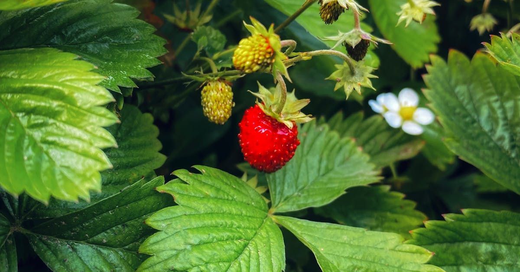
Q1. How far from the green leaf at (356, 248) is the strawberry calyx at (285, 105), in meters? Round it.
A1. About 0.03 m.

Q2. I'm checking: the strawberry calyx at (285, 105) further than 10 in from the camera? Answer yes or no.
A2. no

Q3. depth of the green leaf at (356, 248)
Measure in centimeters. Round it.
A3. Roughly 14 cm from the viewpoint.

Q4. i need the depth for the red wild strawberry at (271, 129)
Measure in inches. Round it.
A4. Estimated at 5 in.

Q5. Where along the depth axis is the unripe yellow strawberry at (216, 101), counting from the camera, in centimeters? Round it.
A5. Approximately 13 cm.

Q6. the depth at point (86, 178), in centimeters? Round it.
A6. Depth: 11 cm.

